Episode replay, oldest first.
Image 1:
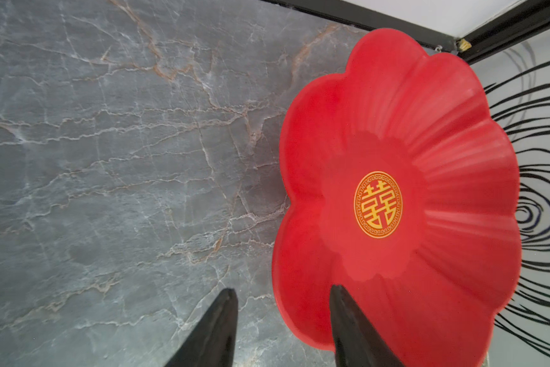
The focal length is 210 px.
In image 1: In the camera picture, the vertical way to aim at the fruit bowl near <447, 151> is up.
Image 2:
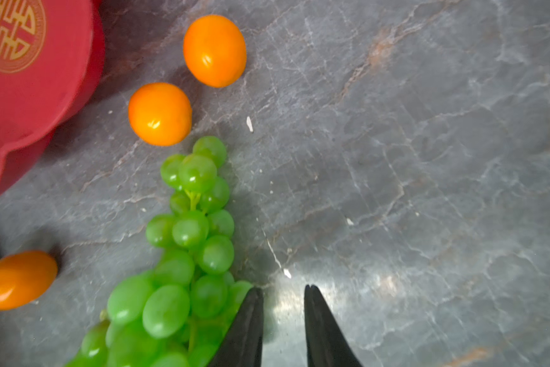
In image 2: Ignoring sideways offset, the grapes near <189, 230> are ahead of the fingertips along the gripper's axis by 22 millimeters.
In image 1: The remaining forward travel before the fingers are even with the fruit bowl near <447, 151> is 140 millimeters.
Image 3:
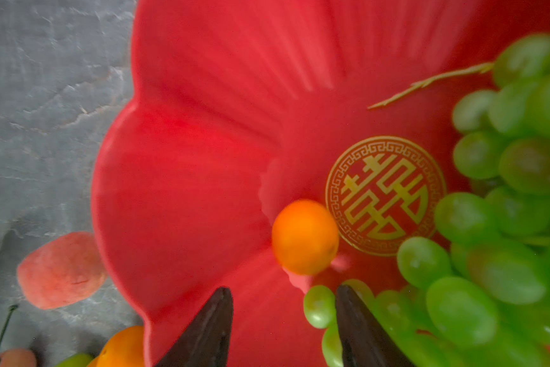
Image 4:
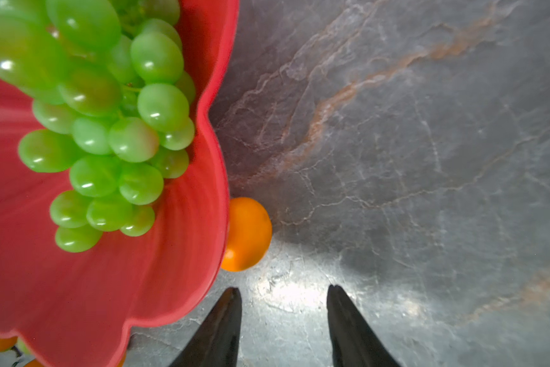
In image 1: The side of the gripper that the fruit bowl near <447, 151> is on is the right.
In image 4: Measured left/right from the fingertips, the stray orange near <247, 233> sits 15 millimeters to the left.
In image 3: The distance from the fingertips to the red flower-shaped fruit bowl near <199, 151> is 77 millimeters.
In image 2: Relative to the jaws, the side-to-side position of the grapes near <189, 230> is 45 millimeters to the left.
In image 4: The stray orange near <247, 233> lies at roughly 99 millimeters from the camera.
